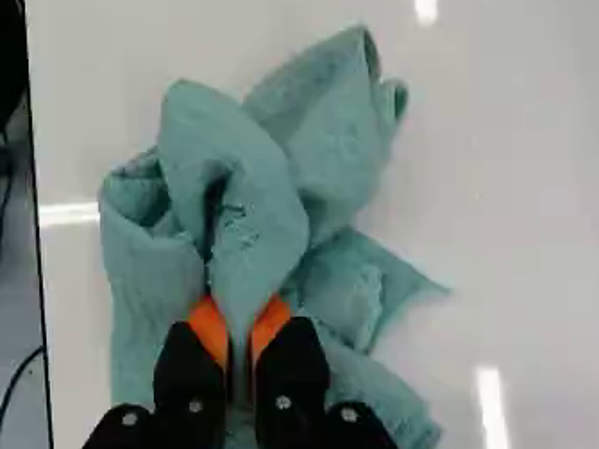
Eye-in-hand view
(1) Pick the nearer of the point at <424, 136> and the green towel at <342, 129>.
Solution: The green towel at <342, 129>
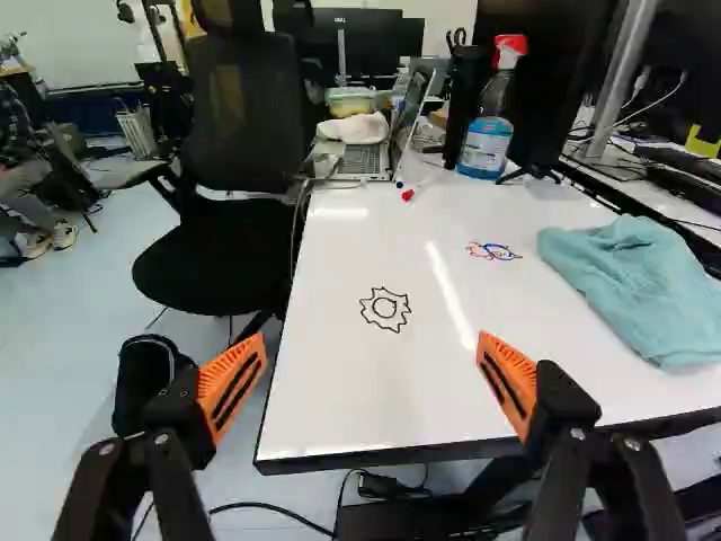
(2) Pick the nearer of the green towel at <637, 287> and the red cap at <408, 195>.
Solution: The green towel
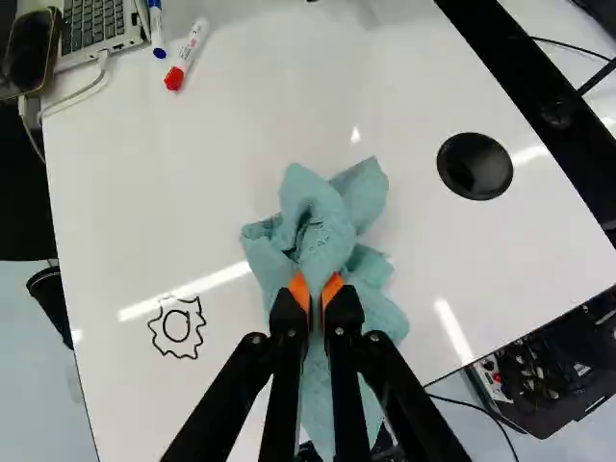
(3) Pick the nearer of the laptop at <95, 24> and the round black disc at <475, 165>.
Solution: The round black disc
